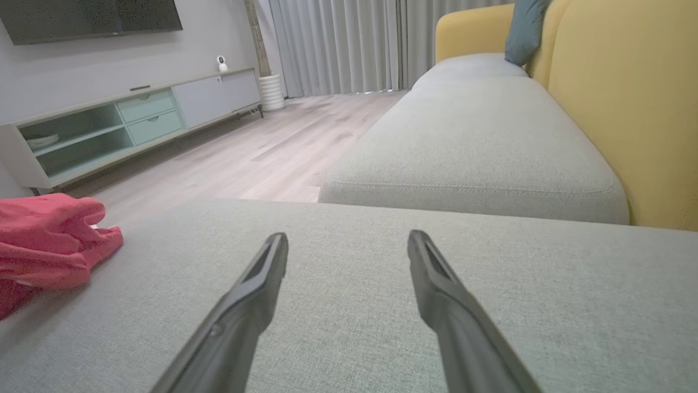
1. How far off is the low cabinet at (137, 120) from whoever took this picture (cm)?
200
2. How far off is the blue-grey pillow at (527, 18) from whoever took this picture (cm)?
144
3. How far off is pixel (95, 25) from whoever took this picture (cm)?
196
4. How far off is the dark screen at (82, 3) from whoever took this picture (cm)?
188
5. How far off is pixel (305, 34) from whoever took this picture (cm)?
380
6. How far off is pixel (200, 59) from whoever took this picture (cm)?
285
